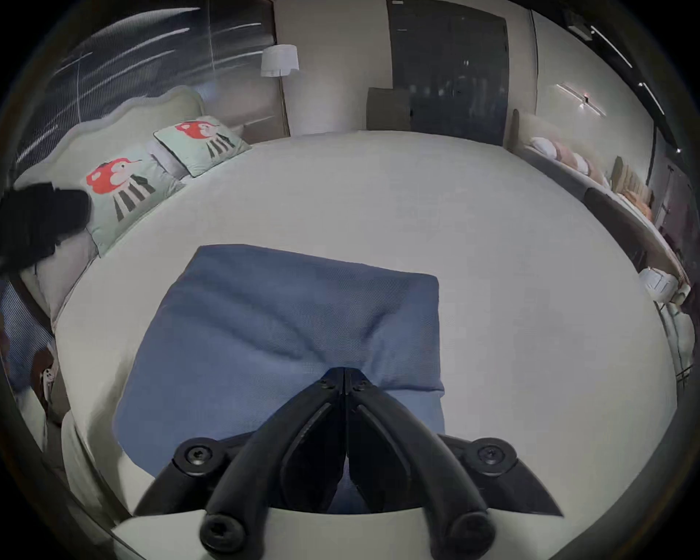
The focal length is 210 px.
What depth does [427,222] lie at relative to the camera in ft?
0.79

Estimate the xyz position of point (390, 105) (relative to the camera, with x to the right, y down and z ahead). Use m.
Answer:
(0.340, -1.449, 1.304)

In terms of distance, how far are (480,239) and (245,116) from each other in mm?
2327

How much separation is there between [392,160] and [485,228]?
33.2 cm

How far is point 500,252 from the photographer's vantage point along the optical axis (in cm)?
19.7

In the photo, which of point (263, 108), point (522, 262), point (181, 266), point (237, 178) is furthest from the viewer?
point (263, 108)

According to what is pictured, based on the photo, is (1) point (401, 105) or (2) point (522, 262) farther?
(1) point (401, 105)

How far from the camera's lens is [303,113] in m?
2.02

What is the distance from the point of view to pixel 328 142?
0.72m

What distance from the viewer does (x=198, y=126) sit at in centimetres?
67.2

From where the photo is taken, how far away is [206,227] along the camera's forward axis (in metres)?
0.29

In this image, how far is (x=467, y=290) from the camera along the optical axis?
6.51 inches

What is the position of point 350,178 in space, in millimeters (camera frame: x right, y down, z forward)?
(1, -191, 364)

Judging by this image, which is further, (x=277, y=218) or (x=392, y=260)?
(x=277, y=218)

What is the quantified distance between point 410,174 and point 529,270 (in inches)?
11.60

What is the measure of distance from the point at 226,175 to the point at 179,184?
0.817 feet

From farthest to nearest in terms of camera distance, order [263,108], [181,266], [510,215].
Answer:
1. [263,108]
2. [510,215]
3. [181,266]

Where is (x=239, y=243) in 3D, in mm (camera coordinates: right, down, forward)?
(-142, -47, 240)

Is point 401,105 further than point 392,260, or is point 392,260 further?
point 401,105

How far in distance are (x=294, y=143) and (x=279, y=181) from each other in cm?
60.4

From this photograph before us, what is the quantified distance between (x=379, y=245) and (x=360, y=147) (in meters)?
0.55

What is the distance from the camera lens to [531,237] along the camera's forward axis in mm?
215

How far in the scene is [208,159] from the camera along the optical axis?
71.5 centimetres
